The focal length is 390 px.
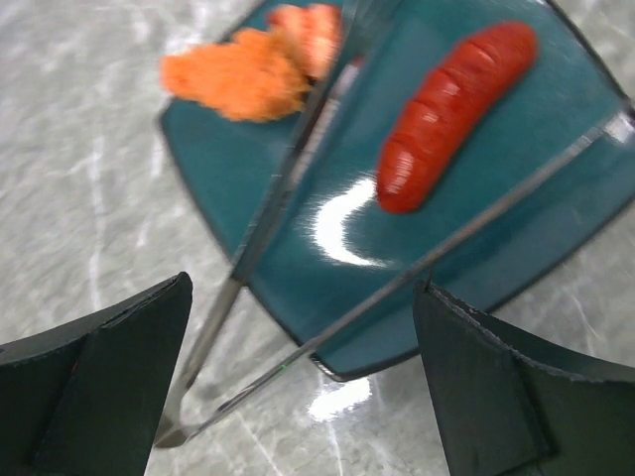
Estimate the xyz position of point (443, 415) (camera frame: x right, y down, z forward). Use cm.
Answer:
(3.7, 5.1, 11.3)

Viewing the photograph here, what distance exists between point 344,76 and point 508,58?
0.073 m

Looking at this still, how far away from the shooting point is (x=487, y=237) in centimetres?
17.5

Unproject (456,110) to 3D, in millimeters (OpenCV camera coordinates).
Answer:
(57, -53, 157)

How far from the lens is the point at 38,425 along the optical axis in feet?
0.226

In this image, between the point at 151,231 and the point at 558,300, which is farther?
the point at 151,231

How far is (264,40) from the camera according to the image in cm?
16.9

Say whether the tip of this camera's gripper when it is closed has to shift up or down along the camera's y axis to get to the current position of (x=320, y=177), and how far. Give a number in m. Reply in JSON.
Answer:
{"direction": "up", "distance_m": 0.050}

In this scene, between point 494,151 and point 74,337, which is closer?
point 74,337

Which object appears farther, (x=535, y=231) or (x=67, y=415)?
(x=535, y=231)

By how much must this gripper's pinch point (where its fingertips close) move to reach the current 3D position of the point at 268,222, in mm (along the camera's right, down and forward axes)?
(-18, -27, 50)

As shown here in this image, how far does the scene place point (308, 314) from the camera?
7.55 inches

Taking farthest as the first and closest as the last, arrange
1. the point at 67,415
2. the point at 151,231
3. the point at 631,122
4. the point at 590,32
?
the point at 151,231 > the point at 590,32 > the point at 631,122 > the point at 67,415

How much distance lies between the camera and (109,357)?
92mm

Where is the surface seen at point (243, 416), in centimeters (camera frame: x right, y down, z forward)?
(-4.2, 10.1, 22.3)

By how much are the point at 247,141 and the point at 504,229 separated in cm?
13.1

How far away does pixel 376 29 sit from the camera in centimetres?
18.6

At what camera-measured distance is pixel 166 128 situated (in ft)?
0.667

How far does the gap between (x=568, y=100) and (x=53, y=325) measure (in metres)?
0.318

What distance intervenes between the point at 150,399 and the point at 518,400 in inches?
3.88

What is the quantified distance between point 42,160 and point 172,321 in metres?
0.197

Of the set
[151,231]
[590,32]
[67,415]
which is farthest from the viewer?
[151,231]

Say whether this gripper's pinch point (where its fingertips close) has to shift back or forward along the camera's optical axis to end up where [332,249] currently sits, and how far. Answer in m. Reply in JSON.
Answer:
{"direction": "forward", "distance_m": 0.043}

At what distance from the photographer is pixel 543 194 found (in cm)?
16.8

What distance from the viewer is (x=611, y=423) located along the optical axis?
0.052 meters

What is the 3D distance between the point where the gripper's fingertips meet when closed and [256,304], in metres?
0.078

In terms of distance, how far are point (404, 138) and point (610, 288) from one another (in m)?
0.120
